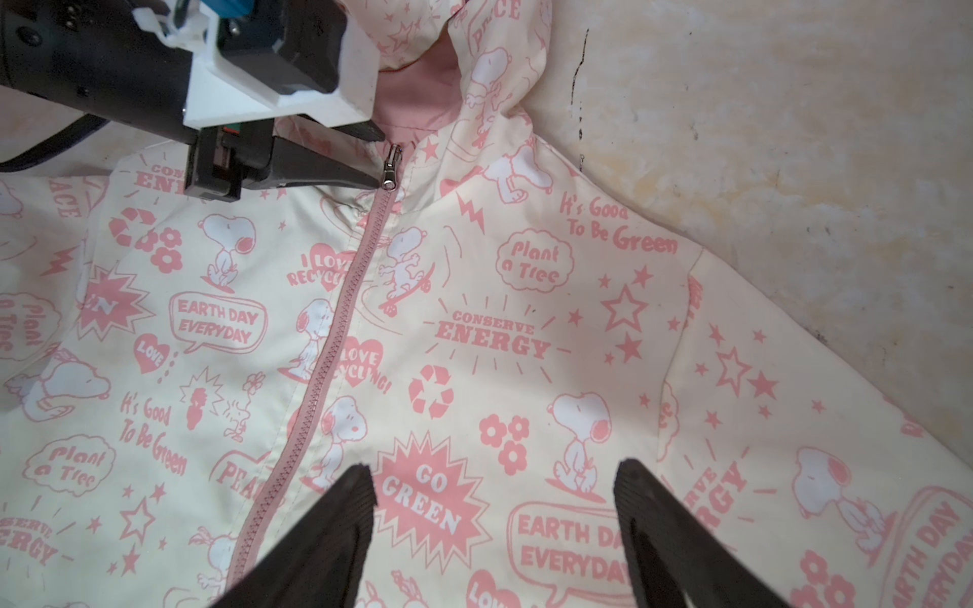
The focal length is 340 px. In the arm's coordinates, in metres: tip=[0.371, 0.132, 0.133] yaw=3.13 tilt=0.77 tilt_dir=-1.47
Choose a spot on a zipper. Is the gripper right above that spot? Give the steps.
Zipper: at (309, 412)
Spot straight below the gripper: (511, 451)
Error right in the image ≈ -0.126 m
Error up in the image ≈ 0.020 m
Image right, in the arm's axes = (cos(yaw), sin(yaw)) = (cos(3.13), sin(3.13)) = (-1.000, 0.012)
Image up, in the arm's axes = (-sin(yaw), cos(yaw)) = (-0.012, -1.000)
Move = error right * image right + error up * image up = -0.126 * (-1.000, 0.012) + 0.020 * (-0.012, -1.000) = (0.126, -0.022) m
Goal = tip + move = (0.371, 0.132) + (0.126, -0.022) = (0.497, 0.110) m
Distance to move = sqrt(0.126^2 + (-0.022)^2) = 0.128 m
Lined up (within 0.02 m)? 0.128 >= 0.02, so no
